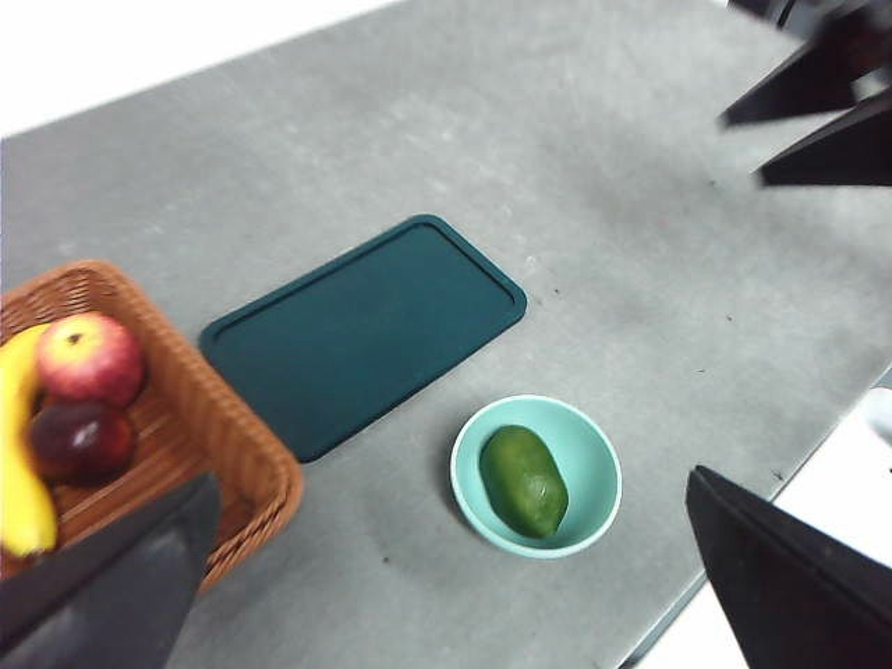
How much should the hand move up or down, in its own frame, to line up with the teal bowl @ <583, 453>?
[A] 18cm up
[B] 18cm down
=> B
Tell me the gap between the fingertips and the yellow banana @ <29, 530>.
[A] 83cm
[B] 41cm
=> B
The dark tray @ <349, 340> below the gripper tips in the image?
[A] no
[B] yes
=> A
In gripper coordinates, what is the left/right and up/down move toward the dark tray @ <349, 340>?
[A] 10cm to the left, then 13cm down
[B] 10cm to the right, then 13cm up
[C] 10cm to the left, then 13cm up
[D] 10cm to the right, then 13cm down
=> A
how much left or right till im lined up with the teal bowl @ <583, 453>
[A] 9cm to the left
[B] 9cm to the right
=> B
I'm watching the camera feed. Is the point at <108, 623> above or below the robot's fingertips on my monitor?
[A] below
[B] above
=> A
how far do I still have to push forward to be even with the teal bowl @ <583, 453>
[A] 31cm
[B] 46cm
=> A
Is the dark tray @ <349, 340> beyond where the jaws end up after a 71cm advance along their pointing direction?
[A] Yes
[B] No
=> B
